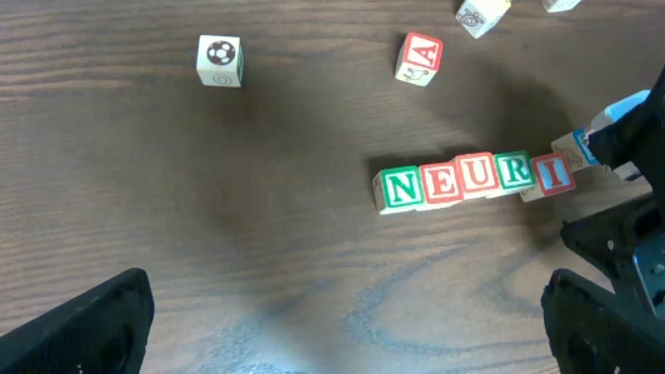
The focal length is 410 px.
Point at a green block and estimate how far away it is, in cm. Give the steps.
Position in the image: (514, 171)
Edge pixels: (510, 152), (519, 189)
Size in the image = √((519 − 510)² + (189 − 152)²) = 38 px
True size ≈ 2.9 cm
Depth = focal length × true size / size in the image = 410 × 2.9 / 38 = 31.3 cm
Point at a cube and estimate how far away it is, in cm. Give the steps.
Position in the image: (220, 55)
Edge pixels: (218, 85), (221, 36)
Size in the image = √((221 − 218)² + (85 − 36)²) = 49 px
True size ≈ 3.7 cm
Depth = focal length × true size / size in the image = 410 × 3.7 / 49 = 31.0 cm
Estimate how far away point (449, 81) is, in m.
0.36
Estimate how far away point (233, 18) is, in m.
0.35
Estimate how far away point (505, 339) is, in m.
0.30
